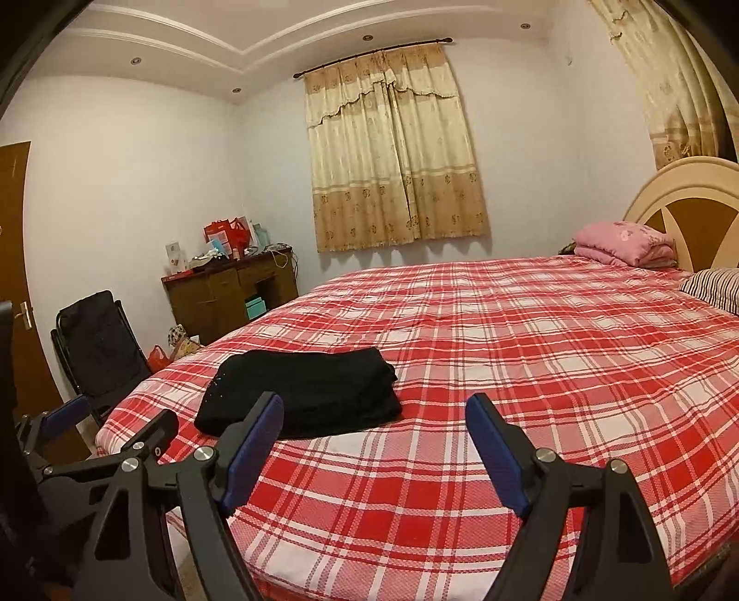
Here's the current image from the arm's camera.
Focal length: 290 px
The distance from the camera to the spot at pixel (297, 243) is 2626 millimeters.
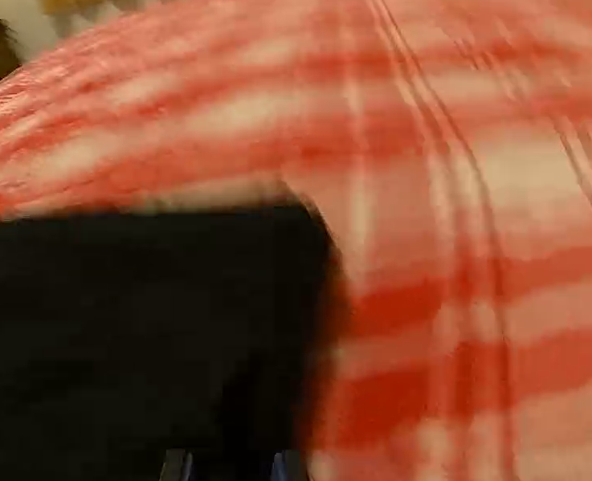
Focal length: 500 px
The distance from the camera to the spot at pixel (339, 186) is 250 millimeters.
